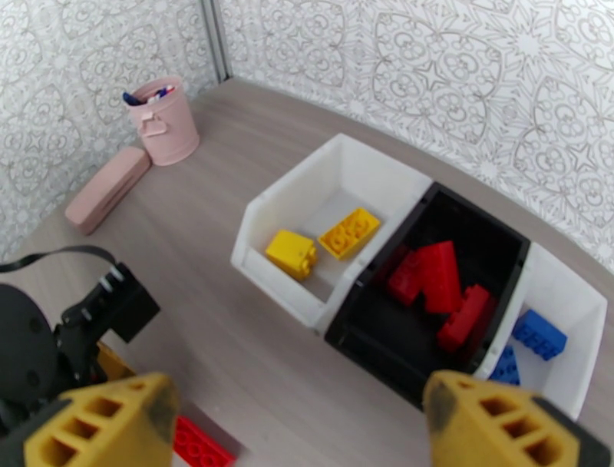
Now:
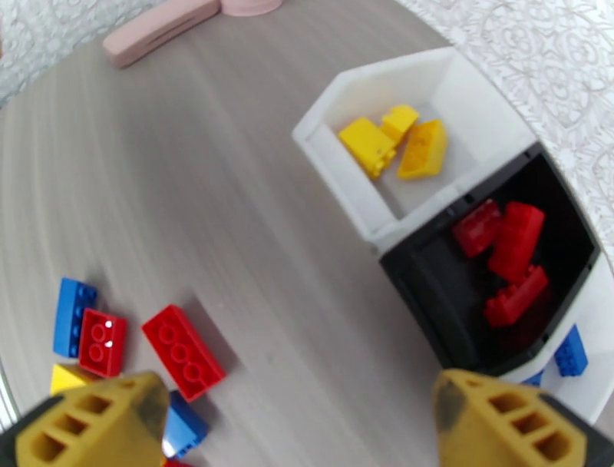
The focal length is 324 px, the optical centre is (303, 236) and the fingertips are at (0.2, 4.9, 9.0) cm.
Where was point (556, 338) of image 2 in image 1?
[500, 340]
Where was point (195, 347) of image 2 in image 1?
[205, 443]
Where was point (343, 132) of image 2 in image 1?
[269, 248]
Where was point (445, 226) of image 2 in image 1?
[360, 296]
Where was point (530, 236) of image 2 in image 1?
[448, 269]
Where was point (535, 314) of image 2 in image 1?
[479, 327]
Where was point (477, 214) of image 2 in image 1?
[401, 269]
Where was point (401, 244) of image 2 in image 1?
[334, 321]
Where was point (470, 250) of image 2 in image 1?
[405, 301]
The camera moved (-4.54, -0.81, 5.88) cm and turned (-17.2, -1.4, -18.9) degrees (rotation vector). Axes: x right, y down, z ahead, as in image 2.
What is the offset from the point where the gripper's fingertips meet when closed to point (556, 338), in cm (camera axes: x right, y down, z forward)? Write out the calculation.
In image 1: (500, 340)
Lens distortion: too large to triangulate
Estimated depth ≈ 15.9 cm
Right of the camera ≈ 17.9 cm
Down from the camera ≈ 7.2 cm
From the fingertips = (right, down, depth) - fingertips = (17.9, 7.2, 15.9) - (0.2, 4.9, 9.0) = (17.7, 2.3, 6.9) cm
Would the fingertips close on that exact spot? no
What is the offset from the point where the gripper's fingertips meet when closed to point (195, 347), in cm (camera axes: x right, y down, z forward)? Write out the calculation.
In image 1: (205, 443)
Lens distortion: too large to triangulate
Estimated depth ≈ 20.7 cm
Right of the camera ≈ -7.6 cm
Down from the camera ≈ 7.8 cm
From the fingertips = (right, down, depth) - fingertips = (-7.6, 7.8, 20.7) - (0.2, 4.9, 9.0) = (-7.8, 2.9, 11.7) cm
Would the fingertips close on that exact spot? no
